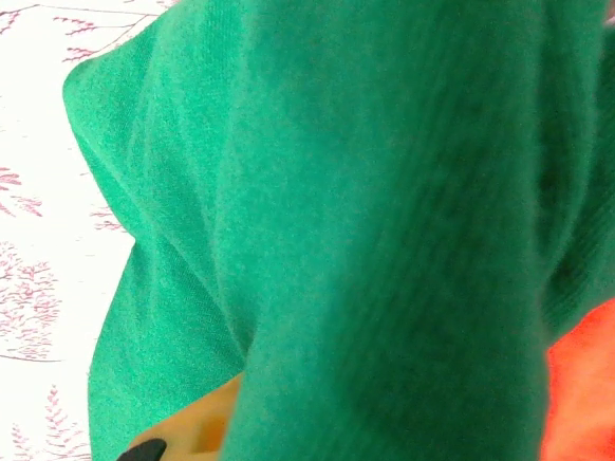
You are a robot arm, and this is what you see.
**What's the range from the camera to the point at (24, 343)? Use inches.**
It's roughly 7.3 in from the lens.

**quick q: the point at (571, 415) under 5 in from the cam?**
No

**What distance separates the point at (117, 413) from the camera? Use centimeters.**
14.2 cm.

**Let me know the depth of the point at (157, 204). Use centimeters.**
About 10.1 cm.

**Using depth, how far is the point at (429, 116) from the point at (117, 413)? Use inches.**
Roughly 5.7 in in a straight line.

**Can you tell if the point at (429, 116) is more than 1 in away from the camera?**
Yes

